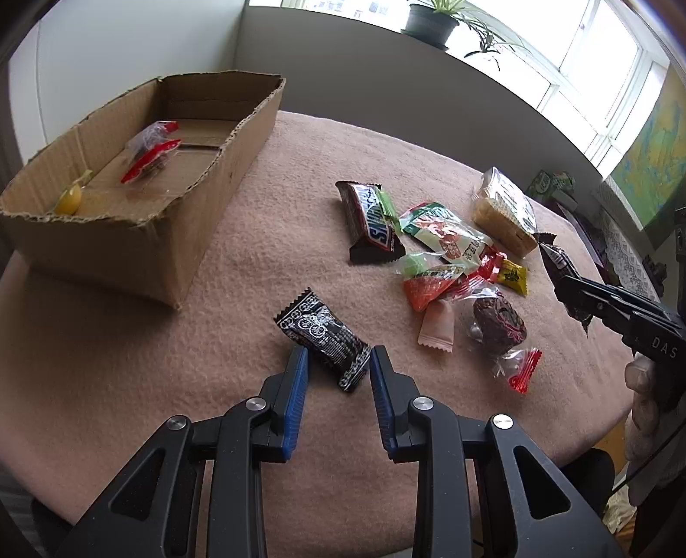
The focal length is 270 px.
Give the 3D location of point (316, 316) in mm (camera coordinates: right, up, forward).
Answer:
(-13, -18, 124)

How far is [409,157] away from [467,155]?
60.9 cm

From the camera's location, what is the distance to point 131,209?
13.8cm

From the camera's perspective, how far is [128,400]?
81 millimetres

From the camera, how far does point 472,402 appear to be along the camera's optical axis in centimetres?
13.1

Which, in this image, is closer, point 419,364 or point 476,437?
point 476,437

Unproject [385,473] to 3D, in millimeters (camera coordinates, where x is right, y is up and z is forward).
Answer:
(20, -88, 97)

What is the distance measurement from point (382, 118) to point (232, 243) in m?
0.71

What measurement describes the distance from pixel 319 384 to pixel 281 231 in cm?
9.8

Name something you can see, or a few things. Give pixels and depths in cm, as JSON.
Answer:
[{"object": "cardboard box", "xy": [140, 239], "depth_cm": 7.5}, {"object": "black patterned packet", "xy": [324, 333], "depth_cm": 11.9}, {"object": "table", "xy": [127, 369], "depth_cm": 8.9}]

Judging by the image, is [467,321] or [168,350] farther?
[467,321]

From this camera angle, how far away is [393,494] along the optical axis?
9.1cm

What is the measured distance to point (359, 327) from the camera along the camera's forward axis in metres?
0.14

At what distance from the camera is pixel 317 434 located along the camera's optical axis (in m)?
0.10

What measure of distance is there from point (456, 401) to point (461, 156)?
852 mm

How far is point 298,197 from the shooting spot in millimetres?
195

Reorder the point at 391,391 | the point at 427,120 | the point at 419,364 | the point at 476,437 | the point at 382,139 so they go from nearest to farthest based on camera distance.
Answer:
the point at 476,437 → the point at 391,391 → the point at 419,364 → the point at 382,139 → the point at 427,120

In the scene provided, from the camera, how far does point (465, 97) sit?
593 mm
